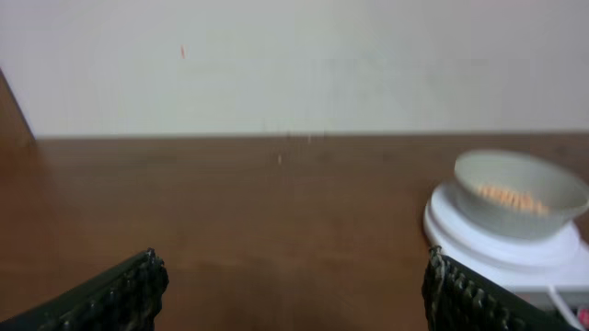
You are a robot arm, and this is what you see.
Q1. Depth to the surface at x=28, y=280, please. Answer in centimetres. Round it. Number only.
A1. 30

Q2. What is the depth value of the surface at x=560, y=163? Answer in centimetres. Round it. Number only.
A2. 50

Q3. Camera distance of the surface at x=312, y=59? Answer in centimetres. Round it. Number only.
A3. 55

